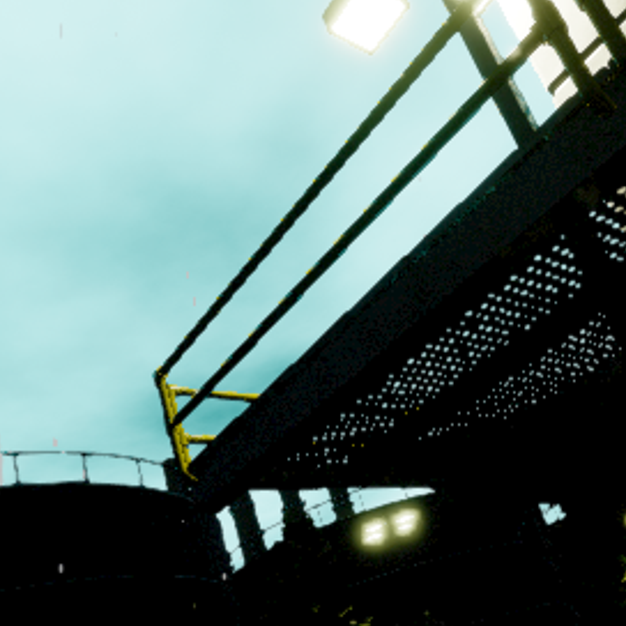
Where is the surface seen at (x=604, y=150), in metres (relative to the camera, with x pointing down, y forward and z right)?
(-0.67, 3.57, 1.30)

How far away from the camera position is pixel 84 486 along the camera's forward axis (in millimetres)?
21751

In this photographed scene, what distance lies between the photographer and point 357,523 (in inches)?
1282

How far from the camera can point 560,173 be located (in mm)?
3721

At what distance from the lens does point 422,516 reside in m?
32.6

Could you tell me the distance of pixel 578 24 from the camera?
7164 mm

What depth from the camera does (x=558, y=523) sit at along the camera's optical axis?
1858 inches

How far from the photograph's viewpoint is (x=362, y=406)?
18.9ft

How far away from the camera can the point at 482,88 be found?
3999mm

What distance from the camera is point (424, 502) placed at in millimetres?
33049
